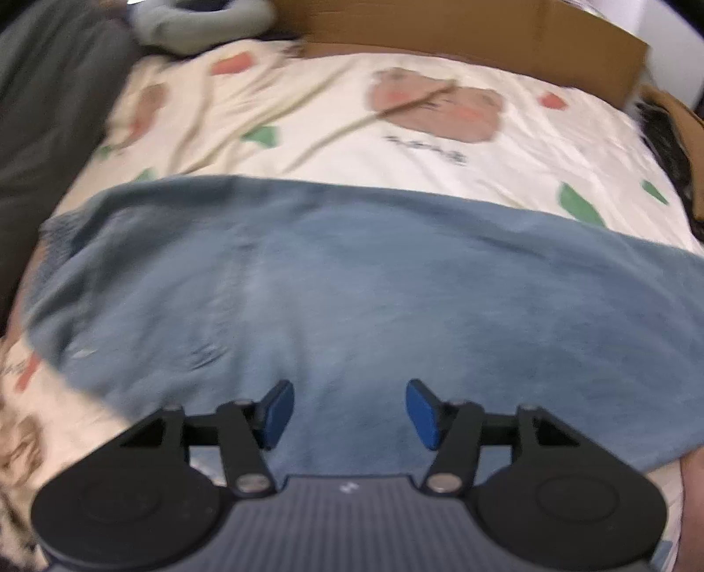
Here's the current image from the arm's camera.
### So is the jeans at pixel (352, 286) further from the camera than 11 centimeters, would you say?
yes

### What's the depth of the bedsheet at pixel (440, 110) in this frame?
36.0 centimeters

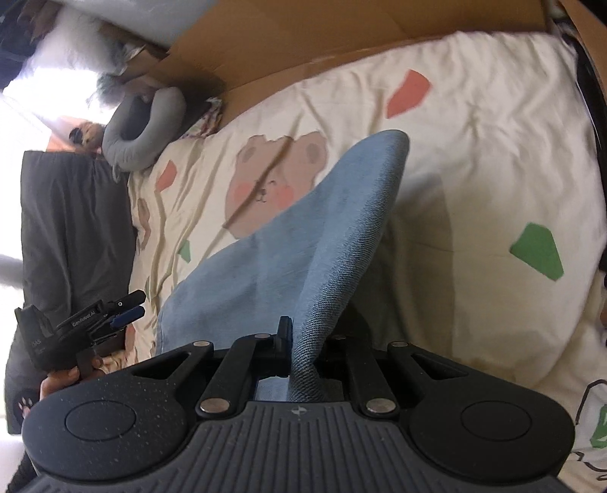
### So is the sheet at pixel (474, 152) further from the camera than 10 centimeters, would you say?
yes

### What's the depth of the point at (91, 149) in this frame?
67.9 centimeters

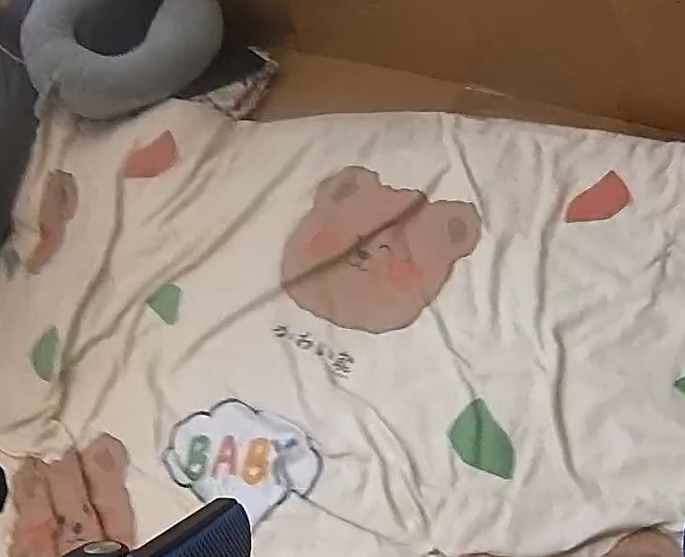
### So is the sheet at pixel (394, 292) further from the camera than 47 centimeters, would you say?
yes

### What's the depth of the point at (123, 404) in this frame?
76.3 centimeters

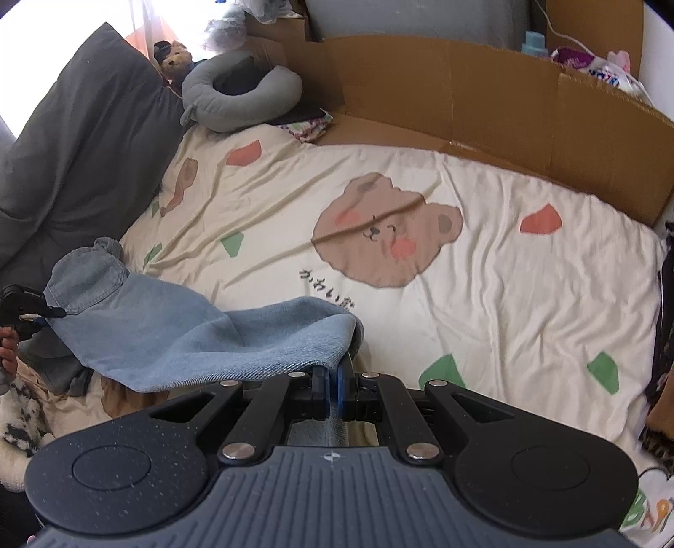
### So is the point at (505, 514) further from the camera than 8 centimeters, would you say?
no

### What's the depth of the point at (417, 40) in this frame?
42.8 centimeters

